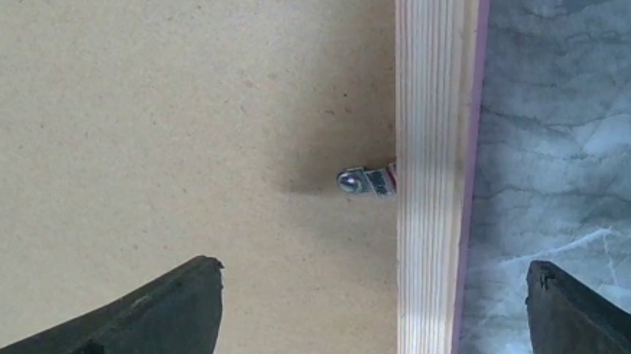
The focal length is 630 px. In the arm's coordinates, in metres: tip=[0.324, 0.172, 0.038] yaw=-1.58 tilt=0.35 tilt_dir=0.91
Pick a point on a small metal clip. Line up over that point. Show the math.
Small metal clip: at (360, 179)
Where the gripper would land: (395, 218)
Error right in the image ≈ -0.012 m
Error up in the image ≈ 0.005 m
Image right, in the arm's axes = (cos(yaw), sin(yaw)) = (cos(-1.58), sin(-1.58)) = (-0.009, -1.000)
Image up, in the arm's axes = (-sin(yaw), cos(yaw)) = (1.000, -0.009)
Move = error right × image right + error up × image up = -0.012 × (-0.009, -1.000) + 0.005 × (1.000, -0.009) = (0.005, 0.012) m
Goal = tip + move = (0.324, 0.172) + (0.005, 0.012) = (0.329, 0.184) m
Distance to move = √(0.005² + 0.012²) = 0.013 m
Lined up to begin with (within 0.02 m)? 0.013 < 0.02, so yes
